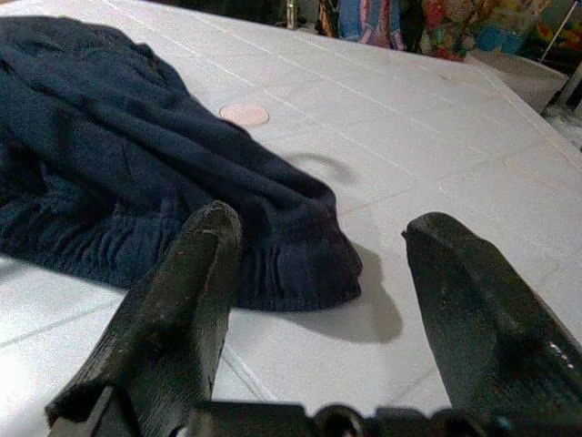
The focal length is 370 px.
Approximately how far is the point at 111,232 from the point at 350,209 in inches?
6.50

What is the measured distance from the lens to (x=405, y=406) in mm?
171

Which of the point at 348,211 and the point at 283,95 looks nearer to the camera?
the point at 348,211

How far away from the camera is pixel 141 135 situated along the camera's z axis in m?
0.218

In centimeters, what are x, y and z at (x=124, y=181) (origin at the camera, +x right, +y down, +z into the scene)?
(-9.5, -1.9, 20.9)

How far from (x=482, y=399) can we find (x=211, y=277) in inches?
2.15

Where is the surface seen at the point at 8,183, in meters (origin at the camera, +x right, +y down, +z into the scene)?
(-0.161, -0.018, 0.209)

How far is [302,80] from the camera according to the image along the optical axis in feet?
1.593

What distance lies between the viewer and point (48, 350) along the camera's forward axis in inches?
6.53

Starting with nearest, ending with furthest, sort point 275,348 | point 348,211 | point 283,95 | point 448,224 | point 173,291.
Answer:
point 173,291
point 448,224
point 275,348
point 348,211
point 283,95

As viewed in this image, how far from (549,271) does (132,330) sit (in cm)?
29.7

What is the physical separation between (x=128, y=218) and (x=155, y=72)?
181 millimetres

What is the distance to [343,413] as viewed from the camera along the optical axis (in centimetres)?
5.3

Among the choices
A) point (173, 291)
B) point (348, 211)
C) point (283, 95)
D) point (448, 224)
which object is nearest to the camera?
point (173, 291)

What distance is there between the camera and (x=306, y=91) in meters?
0.456

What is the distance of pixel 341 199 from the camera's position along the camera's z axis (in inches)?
11.39

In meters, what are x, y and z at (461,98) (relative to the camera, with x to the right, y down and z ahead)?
(0.252, -0.171, 0.538)

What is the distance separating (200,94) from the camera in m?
0.402

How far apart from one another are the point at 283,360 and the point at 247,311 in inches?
1.29

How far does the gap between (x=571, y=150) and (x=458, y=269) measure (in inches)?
19.46

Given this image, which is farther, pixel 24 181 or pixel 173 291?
pixel 24 181

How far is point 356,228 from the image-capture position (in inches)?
10.42
